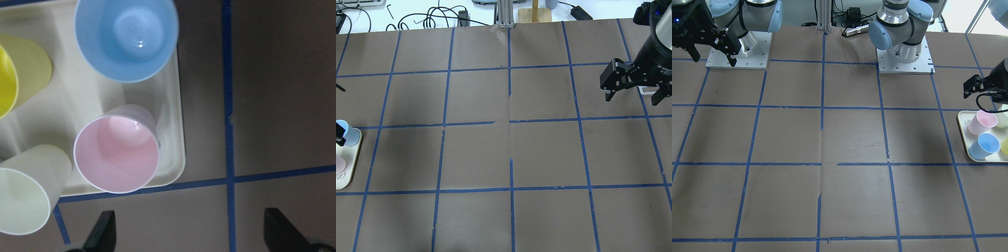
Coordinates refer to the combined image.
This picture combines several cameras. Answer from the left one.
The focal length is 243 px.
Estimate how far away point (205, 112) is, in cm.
29.1
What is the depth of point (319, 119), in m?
0.30
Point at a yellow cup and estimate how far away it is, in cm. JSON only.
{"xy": [22, 73], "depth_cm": 19.8}
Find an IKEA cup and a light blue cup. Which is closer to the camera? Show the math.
IKEA cup: pixel (116, 152), depth ≈ 28.1 cm
Light blue cup: pixel (126, 36), depth ≈ 24.8 cm
Compare the depths: 24.8 < 28.1
Closer to the camera: light blue cup
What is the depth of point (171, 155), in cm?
30.5
